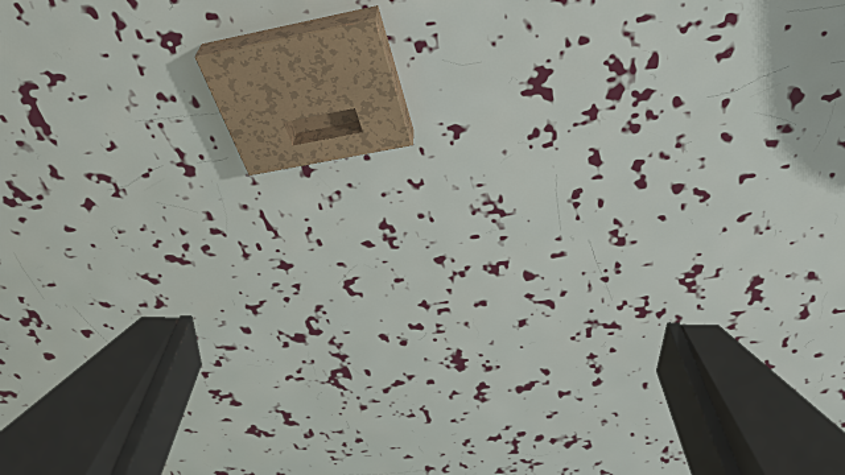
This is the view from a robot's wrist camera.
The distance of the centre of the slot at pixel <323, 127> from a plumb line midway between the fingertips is 2.3 inches.
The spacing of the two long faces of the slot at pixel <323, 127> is 0.4 inches.
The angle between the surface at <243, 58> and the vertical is 90 degrees.
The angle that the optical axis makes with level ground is 51 degrees.
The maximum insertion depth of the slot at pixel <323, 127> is 0.3 inches.
